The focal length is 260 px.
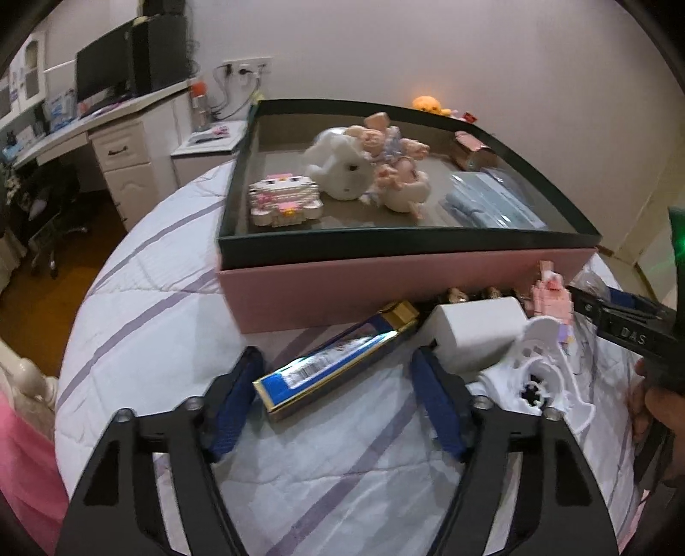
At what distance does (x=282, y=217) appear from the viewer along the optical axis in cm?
15.1

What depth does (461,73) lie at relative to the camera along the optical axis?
2.911 feet

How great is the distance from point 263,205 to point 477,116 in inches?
57.93

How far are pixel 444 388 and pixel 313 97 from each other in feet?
4.425

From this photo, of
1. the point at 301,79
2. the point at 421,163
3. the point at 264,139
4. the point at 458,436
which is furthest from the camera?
the point at 301,79

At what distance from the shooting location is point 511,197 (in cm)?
18.2

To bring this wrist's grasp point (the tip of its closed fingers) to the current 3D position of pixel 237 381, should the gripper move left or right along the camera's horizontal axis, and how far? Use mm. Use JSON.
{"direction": "left", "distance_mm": 35}

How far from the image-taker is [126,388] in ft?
0.296

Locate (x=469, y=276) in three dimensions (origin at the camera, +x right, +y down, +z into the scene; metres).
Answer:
(0.067, -0.002, 0.121)

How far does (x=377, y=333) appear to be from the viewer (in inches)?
4.44

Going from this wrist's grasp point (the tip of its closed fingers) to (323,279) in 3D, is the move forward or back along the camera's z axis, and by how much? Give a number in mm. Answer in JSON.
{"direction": "back", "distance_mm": 28}

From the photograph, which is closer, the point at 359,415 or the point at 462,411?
the point at 462,411

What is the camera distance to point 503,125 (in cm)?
106.1

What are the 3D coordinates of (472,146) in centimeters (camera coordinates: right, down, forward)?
(16.0, -15.9, 25.0)

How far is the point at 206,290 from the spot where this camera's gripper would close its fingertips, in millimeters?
78

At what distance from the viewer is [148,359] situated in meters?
0.103

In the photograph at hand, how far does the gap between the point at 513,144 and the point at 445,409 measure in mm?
1701

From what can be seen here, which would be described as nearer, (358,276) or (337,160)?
(358,276)

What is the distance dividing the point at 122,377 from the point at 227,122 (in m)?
1.370

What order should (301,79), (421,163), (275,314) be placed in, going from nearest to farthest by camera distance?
(275,314) < (421,163) < (301,79)

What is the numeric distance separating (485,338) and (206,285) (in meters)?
0.143

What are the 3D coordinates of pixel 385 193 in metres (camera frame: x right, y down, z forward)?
(0.034, -0.060, 0.171)

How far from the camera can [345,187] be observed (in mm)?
177

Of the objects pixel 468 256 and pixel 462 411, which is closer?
pixel 462 411

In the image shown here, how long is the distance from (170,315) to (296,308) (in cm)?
7.3

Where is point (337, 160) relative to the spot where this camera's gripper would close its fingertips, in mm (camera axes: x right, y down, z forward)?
(1, -115, 32)

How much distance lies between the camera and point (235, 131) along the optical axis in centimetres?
99.2
